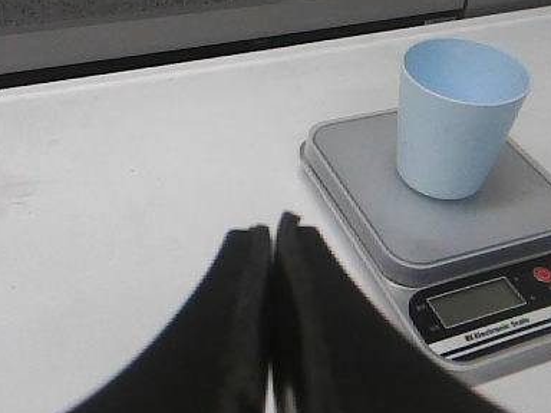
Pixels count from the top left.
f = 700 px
The estimate for the length of the cup located at column 462, row 86 is 10.2 centimeters.
Side to side, the width of the cup located at column 462, row 86 is about 6.5 centimeters.
As the crow flies, the cup located at column 462, row 86 to the scale located at column 497, row 283 is 12.5 centimeters.
